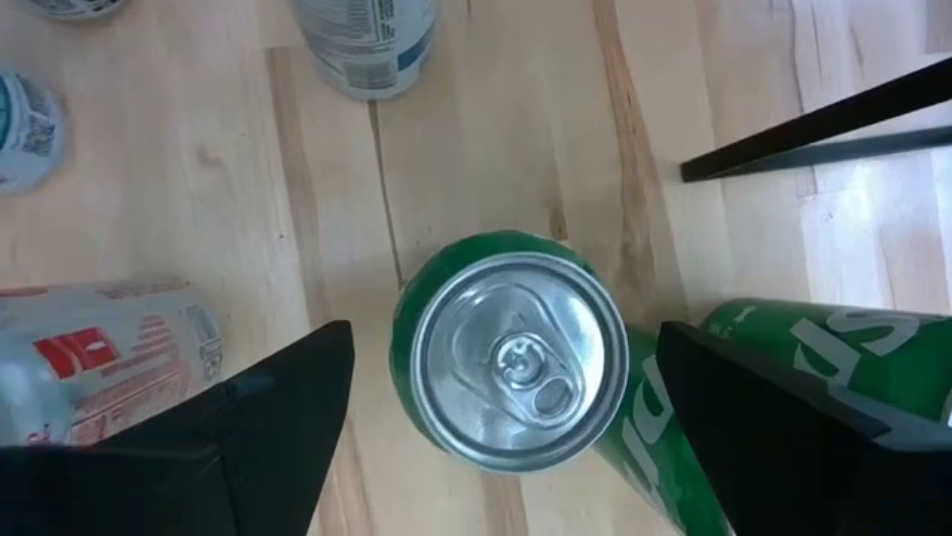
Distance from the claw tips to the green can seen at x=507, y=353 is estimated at 0.007 meters.
